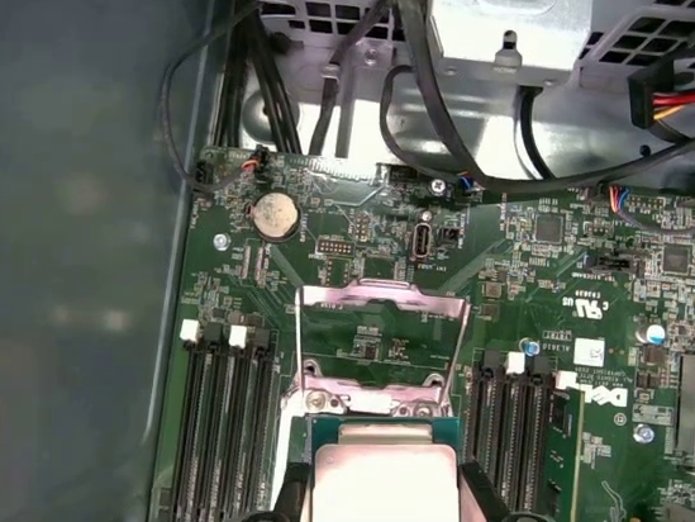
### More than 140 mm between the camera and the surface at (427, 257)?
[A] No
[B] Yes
[B]

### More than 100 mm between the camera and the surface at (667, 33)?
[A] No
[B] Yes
[B]

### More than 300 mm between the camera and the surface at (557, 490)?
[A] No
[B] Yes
[A]

